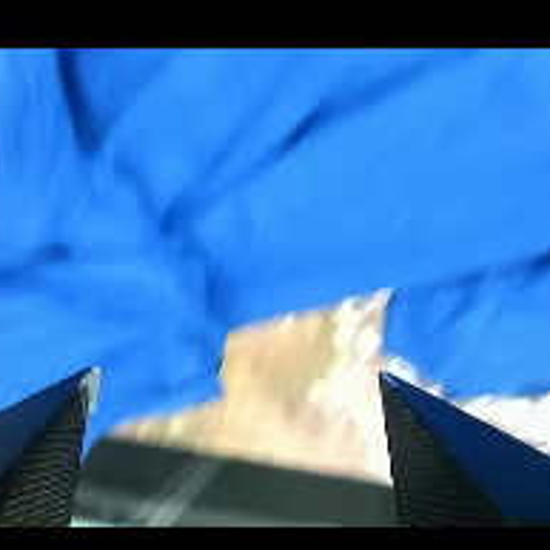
Operator: Find the distance between the point at 206,346 and the camera.
(1) 702 millimeters
(2) 175 millimeters
(3) 351 millimeters
Robot: 3
Operator: Find the distance between the point at 505,163 and the camera.
(1) 69 millimeters
(2) 310 millimeters
(3) 146 millimeters
(4) 32 millimeters
Robot: 2
Operator: Find the distance between the point at 61,369 and the camera.
(1) 720 millimeters
(2) 353 millimeters
Robot: 2
Operator: Find the distance between the point at 488,334 and the camera.
(1) 80 millimeters
(2) 644 millimeters
(3) 161 millimeters
(4) 322 millimeters
Robot: 4
